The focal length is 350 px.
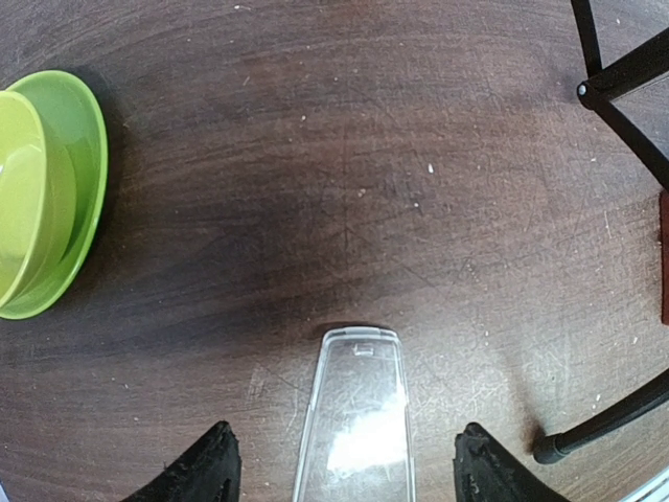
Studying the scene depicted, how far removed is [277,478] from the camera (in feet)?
0.560

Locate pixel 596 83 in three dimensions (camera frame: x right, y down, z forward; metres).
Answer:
(0.149, -0.105, 0.152)

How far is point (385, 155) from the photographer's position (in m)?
0.176

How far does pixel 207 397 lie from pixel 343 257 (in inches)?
4.09

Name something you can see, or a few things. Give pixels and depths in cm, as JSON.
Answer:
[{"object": "lime-green bowl", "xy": [48, 188], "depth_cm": 11.2}]

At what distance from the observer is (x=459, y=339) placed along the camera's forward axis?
17.9cm

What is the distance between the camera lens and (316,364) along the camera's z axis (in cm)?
17.3

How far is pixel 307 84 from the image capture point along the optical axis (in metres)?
0.173

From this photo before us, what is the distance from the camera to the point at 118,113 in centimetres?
16.5

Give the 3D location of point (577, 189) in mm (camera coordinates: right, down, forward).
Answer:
(147, -45, 185)

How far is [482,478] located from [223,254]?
14.8 cm

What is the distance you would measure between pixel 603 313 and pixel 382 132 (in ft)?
0.598

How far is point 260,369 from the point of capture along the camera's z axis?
171mm

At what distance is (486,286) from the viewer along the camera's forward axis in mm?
180

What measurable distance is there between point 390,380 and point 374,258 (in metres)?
0.064
